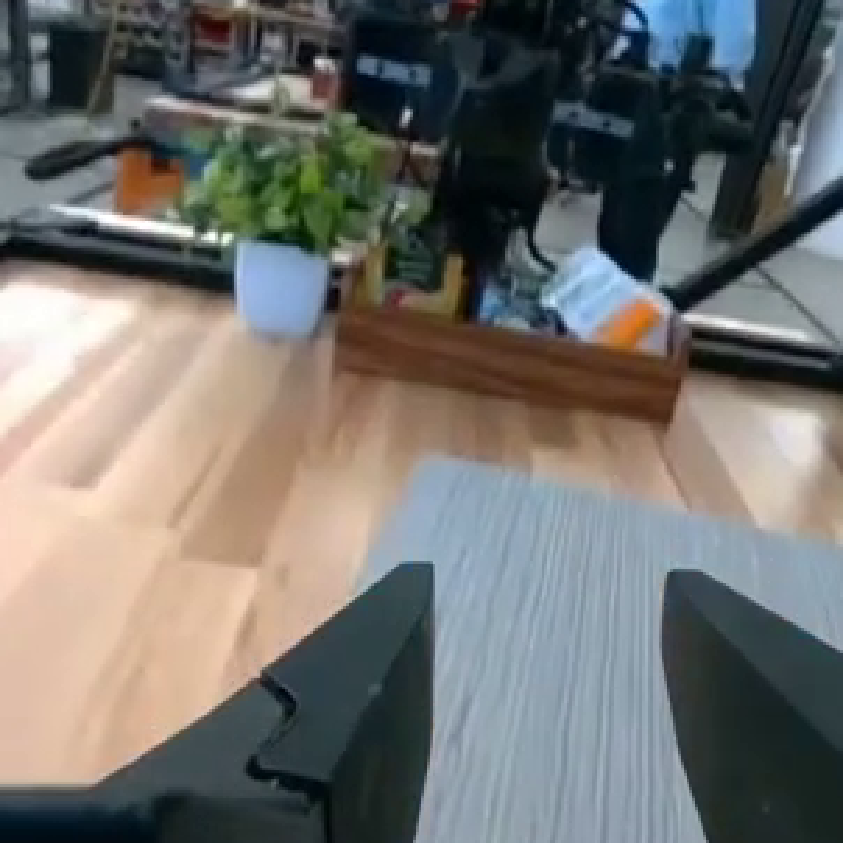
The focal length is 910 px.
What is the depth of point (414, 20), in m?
0.546
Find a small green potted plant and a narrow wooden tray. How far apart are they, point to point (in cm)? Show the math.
Small green potted plant: pixel (291, 188), depth ≈ 60.1 cm
Narrow wooden tray: pixel (397, 341), depth ≈ 62.0 cm
Gap in the image plane ≈ 12.1 cm
Depth gap = 62.0 − 60.1 = 1.9 cm
Total distance = √(gap in the image plane² + depth gap²) = √(12.1² + 1.9²) = 12.2 cm
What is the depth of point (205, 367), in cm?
59.3
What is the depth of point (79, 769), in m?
0.287
